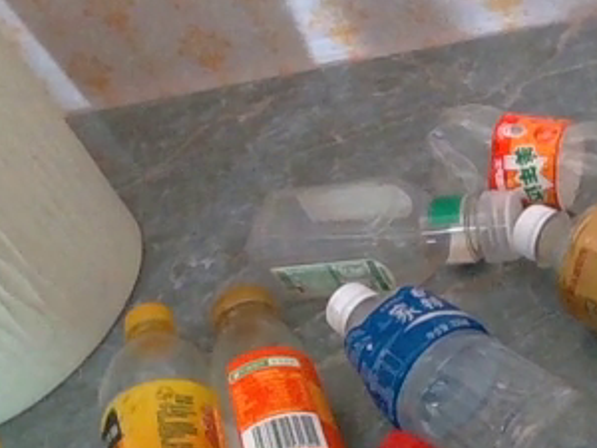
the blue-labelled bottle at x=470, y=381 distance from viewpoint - 0.339 metres
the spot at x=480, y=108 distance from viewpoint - 0.469 metres
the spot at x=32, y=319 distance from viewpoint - 0.529 metres
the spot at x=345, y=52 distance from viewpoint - 0.680 metres
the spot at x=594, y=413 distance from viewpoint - 0.327 metres
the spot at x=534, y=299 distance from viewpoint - 0.426 metres
